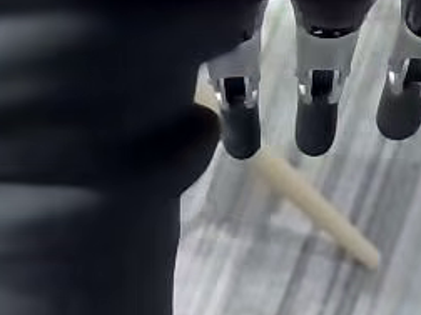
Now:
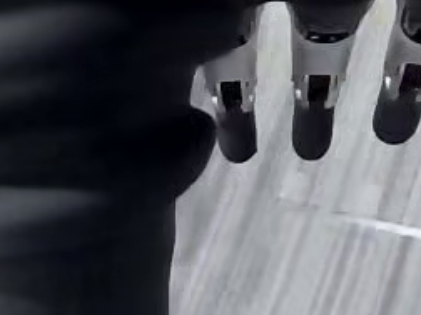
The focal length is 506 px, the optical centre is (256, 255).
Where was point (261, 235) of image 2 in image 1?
out of view
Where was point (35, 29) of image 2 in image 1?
on the gripper
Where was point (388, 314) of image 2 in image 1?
out of view
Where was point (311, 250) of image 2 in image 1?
out of view
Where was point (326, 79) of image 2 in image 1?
on the gripper
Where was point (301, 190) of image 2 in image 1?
out of view
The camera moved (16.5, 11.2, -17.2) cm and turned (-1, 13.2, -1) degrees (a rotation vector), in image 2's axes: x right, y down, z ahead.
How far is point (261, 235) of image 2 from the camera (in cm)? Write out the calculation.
Match in image 1: out of view, so can't triangulate
Estimated depth ≈ 72.0 cm
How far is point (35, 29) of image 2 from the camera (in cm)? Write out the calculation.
Match in image 1: it moves with the camera, so can't triangulate
Estimated depth ≈ 4.1 cm
